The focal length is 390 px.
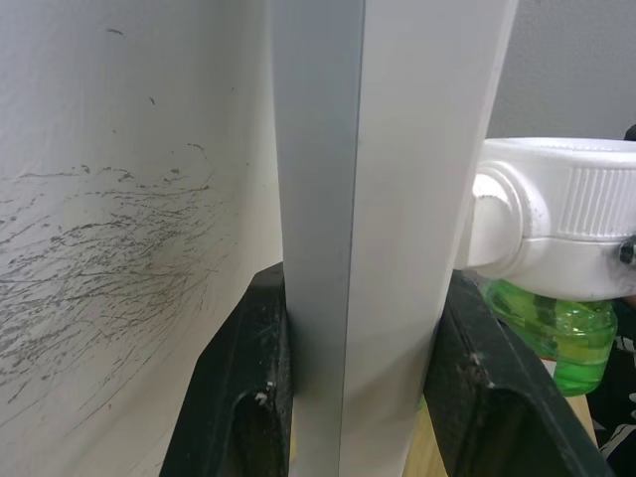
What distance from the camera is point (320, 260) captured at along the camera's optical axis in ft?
0.206

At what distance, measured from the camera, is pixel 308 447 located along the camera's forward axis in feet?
0.293

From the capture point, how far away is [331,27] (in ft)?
0.164

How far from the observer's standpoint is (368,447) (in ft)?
0.280

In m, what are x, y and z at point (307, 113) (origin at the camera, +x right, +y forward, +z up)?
(-0.001, 0.056, 0.017)

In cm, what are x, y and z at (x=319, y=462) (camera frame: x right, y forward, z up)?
(0.1, 9.0, -5.2)

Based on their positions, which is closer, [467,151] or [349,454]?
[467,151]

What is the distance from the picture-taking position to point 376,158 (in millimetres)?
57

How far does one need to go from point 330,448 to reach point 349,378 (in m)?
0.025

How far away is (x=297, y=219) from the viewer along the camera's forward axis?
6.2cm

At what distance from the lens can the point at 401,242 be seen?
0.061 m

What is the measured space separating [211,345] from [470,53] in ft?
0.196

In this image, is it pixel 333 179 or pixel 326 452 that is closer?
pixel 333 179

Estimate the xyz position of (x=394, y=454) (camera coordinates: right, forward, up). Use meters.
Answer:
(0.018, 0.089, -0.050)

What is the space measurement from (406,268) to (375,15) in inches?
1.42

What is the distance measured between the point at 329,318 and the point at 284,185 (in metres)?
0.024

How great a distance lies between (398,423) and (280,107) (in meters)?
0.067

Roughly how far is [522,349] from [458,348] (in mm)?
10

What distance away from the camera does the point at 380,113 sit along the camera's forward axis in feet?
0.177

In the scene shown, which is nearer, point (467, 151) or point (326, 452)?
point (467, 151)

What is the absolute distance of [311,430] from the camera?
8.5cm
